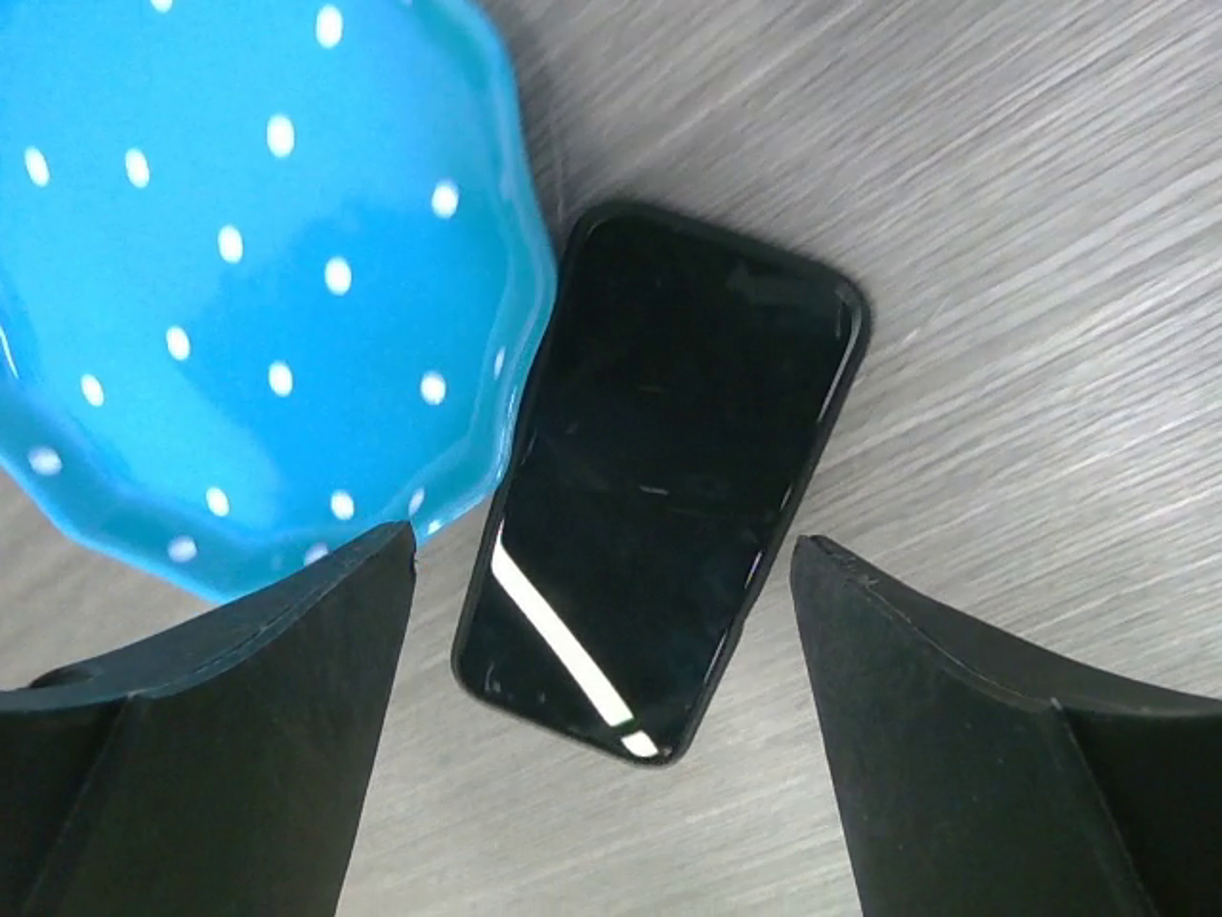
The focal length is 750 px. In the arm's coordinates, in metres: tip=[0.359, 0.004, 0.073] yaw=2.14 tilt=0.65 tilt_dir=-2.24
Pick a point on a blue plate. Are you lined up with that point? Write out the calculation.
Blue plate: at (277, 272)
Where the gripper would land if it went straight down: (649, 478)
Offset right in the image ≈ -0.103 m
Offset up in the image ≈ 0.052 m
Image right, in the arm's axes = (cos(yaw), sin(yaw)) = (cos(2.14), sin(2.14)) = (-0.539, 0.842)
Image up, in the arm's axes = (-sin(yaw), cos(yaw)) = (-0.842, -0.539)
Move = offset right × image right + offset up × image up = -0.103 × (-0.539, 0.842) + 0.052 × (-0.842, -0.539) = (0.012, -0.115) m
Goal = tip + move = (0.359, 0.004) + (0.012, -0.115) = (0.371, -0.111) m
Distance to move = √(0.012² + (-0.115)²) = 0.116 m
Lined up (within 0.02 m)? 0.116 ≥ 0.02, so no
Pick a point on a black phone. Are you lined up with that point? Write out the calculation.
Black phone: at (701, 352)
Where the gripper would land if it went straight down: (649, 478)
Offset right in the image ≈ 0.012 m
Offset up in the image ≈ 0.034 m
Image right, in the arm's axes = (cos(yaw), sin(yaw)) = (cos(2.14), sin(2.14)) = (-0.539, 0.842)
Image up, in the arm's axes = (-sin(yaw), cos(yaw)) = (-0.842, -0.539)
Move = offset right × image right + offset up × image up = 0.012 × (-0.539, 0.842) + 0.034 × (-0.842, -0.539) = (-0.035, -0.008) m
Goal = tip + move = (0.359, 0.004) + (-0.035, -0.008) = (0.324, -0.004) m
Distance to move = √((-0.035)² + (-0.008)²) = 0.036 m
Lined up (within 0.02 m)? 0.036 ≥ 0.02, so no
